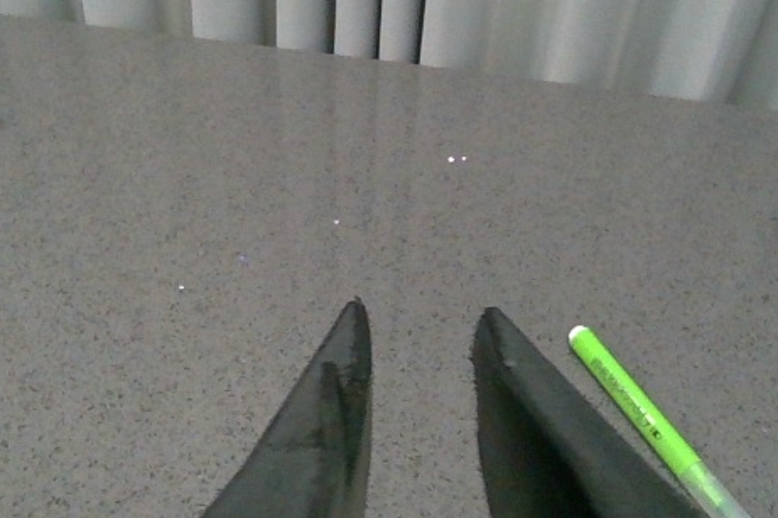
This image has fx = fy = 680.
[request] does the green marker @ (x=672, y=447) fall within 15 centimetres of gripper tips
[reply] Nope
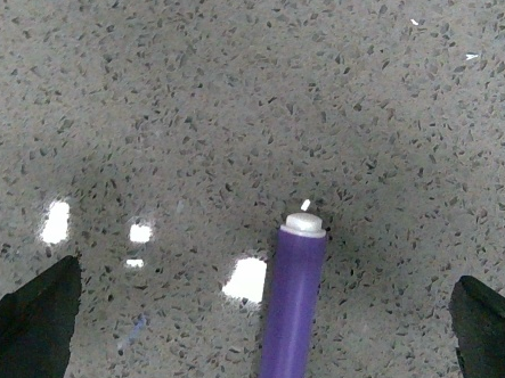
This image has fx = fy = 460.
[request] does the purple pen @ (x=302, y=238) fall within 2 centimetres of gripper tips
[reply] Nope
